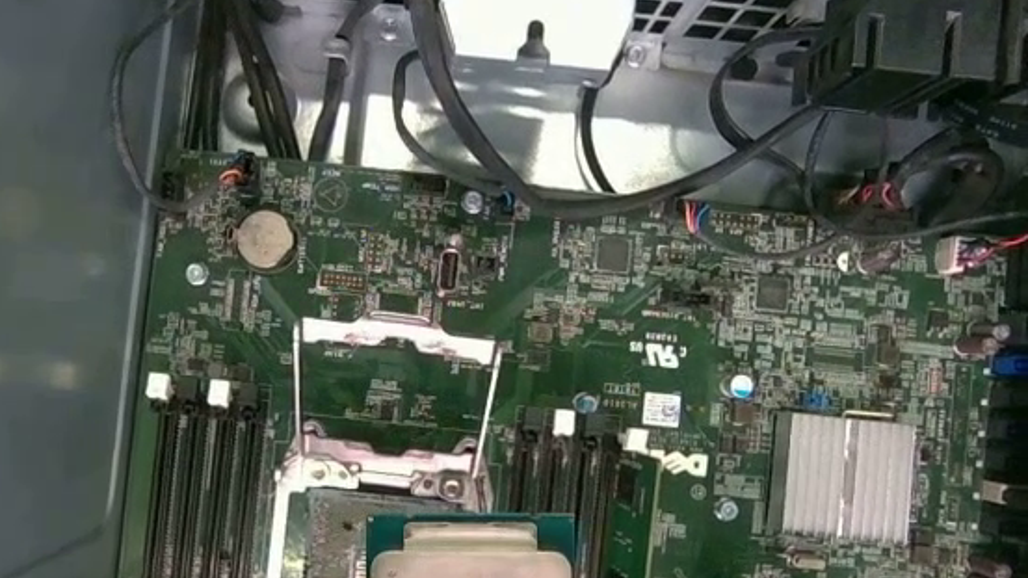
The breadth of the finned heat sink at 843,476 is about 4.7 cm.
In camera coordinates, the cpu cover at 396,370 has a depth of 26.0 cm.
